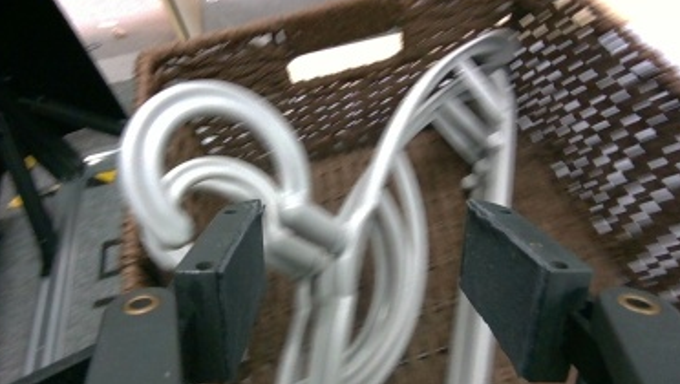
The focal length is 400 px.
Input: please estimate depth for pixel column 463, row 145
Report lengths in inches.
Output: About 11.5 inches.
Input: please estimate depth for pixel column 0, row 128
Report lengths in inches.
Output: About 39.0 inches.
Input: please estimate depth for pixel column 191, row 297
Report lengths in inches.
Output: About 2.7 inches.
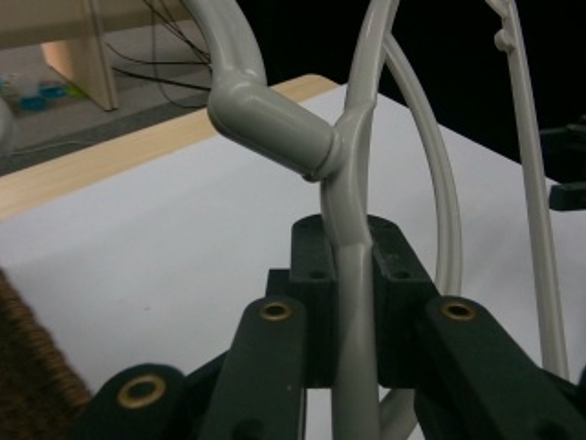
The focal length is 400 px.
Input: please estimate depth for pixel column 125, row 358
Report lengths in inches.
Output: About 12.2 inches.
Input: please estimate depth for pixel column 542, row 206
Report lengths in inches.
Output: About 8.1 inches.
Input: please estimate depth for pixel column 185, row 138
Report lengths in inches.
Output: About 21.9 inches.
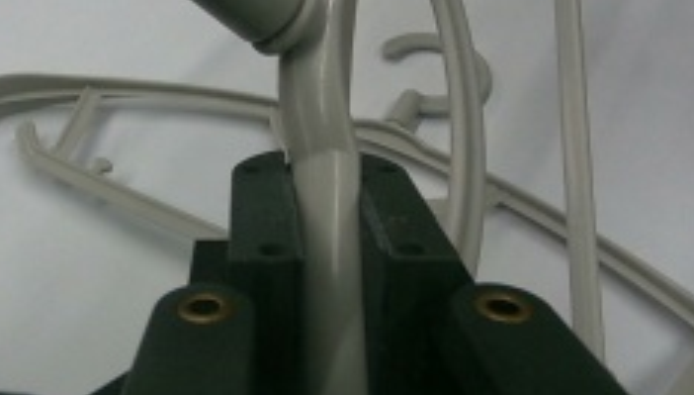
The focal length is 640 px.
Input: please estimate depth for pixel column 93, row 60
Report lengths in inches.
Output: About 14.0 inches.
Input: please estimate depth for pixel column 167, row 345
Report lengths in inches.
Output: About 2.6 inches.
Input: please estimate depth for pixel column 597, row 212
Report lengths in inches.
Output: About 12.1 inches.
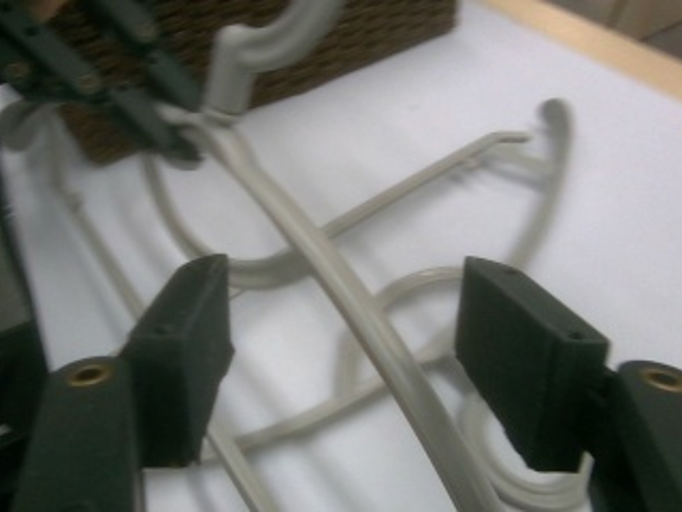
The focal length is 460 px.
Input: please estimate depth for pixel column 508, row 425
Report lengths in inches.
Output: About 3.4 inches.
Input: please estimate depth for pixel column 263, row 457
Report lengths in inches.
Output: About 8.6 inches.
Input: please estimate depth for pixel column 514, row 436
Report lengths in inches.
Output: About 3.3 inches.
